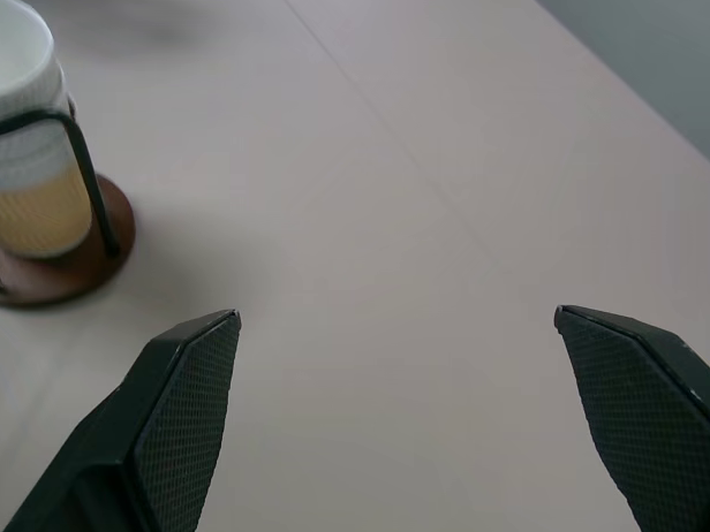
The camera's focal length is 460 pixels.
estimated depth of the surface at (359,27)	50.8 cm
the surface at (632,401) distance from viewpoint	7.6 cm
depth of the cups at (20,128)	18.2 cm
